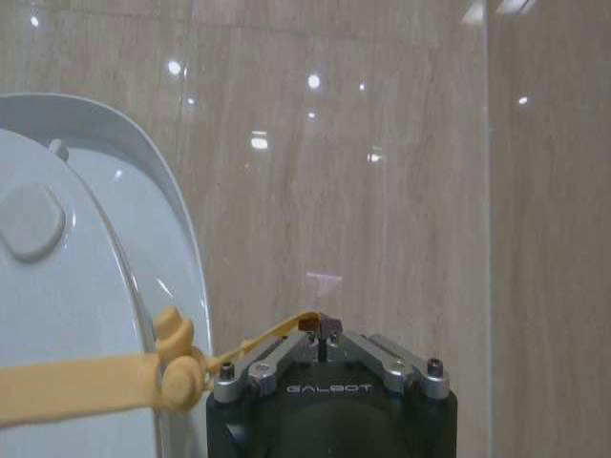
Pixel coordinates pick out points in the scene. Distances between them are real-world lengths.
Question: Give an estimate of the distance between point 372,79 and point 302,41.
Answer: 16.4 cm

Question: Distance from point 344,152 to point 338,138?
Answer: 2.4 cm

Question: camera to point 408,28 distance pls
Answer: 66.3 cm

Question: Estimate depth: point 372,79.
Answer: 64.9 cm

